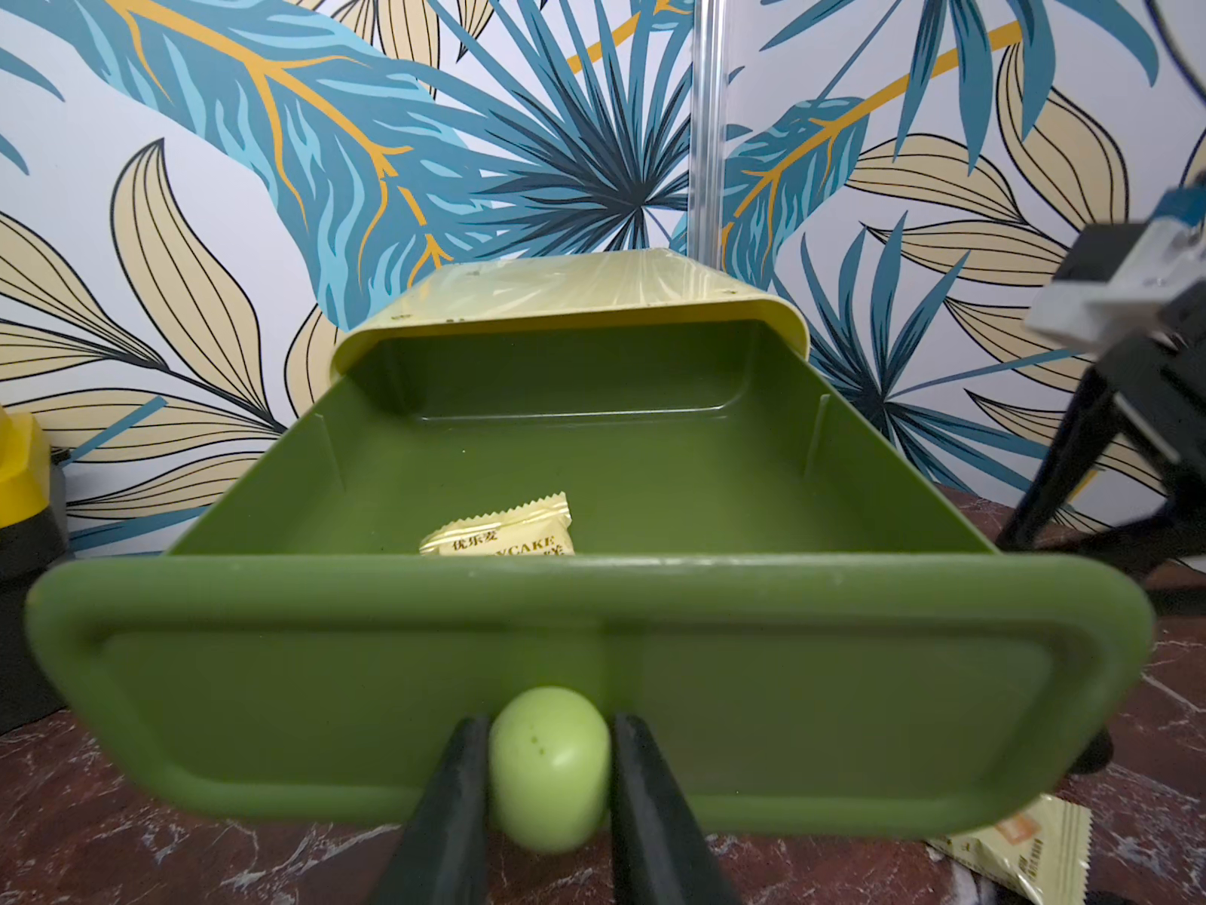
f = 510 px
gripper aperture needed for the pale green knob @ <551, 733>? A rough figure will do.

19 mm

